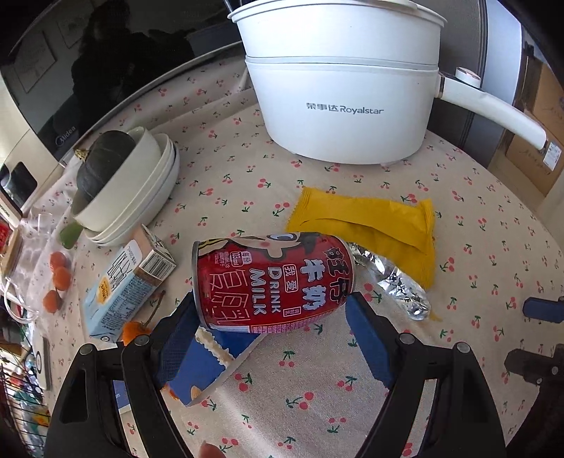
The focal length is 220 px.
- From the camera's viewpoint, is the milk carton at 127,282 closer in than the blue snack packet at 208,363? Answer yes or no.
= No.
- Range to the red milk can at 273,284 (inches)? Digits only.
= 3.8
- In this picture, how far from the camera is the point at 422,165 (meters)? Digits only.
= 0.194
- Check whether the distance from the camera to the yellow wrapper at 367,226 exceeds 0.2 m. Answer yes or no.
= No.
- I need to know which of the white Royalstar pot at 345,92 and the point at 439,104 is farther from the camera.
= point at 439,104
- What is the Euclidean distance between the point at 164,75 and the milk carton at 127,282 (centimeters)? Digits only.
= 27.2
